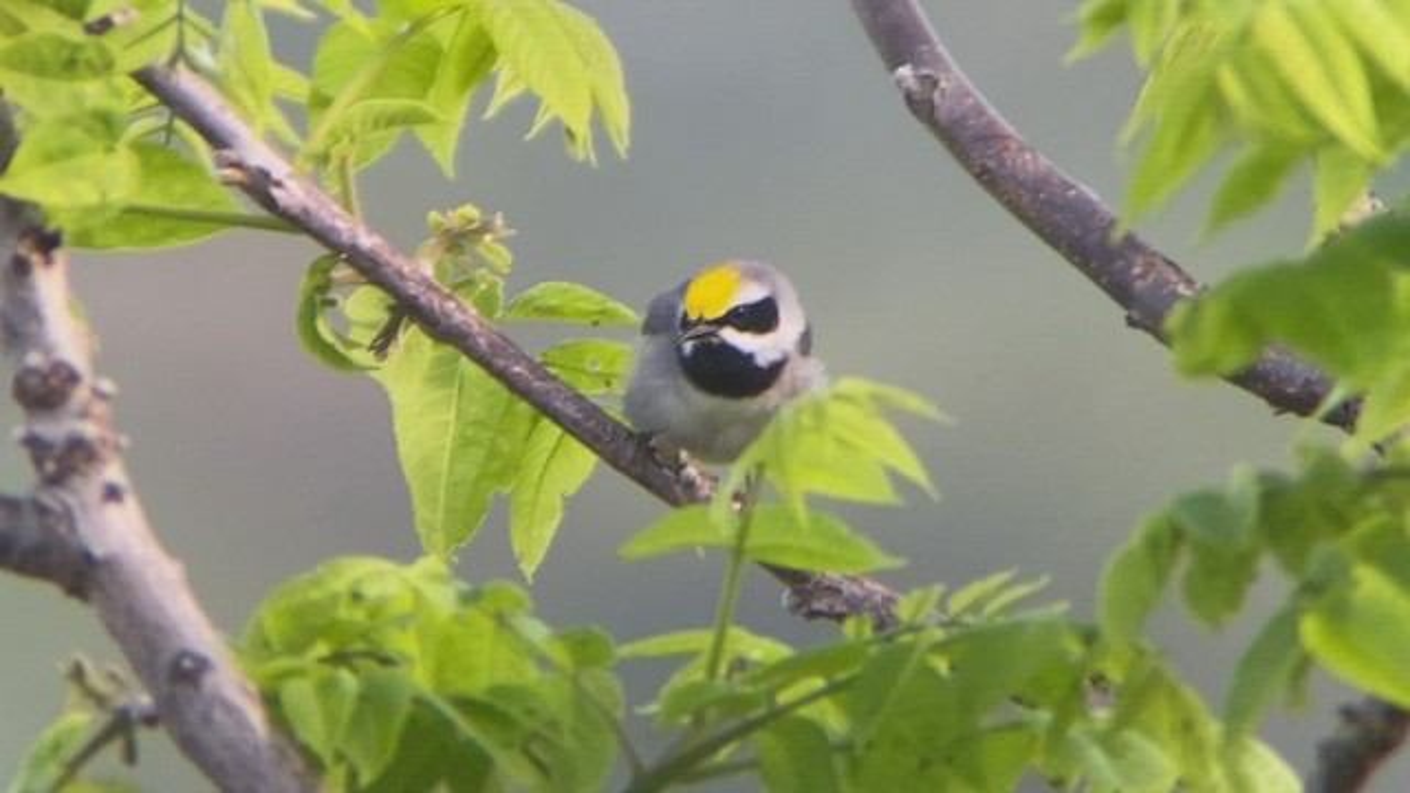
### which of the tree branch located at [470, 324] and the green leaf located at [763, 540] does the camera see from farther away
The tree branch lies farther out.

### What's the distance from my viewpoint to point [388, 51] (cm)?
Looks like 92.6 cm.

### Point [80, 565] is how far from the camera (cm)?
Somewhere near 74.0 cm.

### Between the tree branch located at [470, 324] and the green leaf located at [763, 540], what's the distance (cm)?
Just about 15.8 cm.

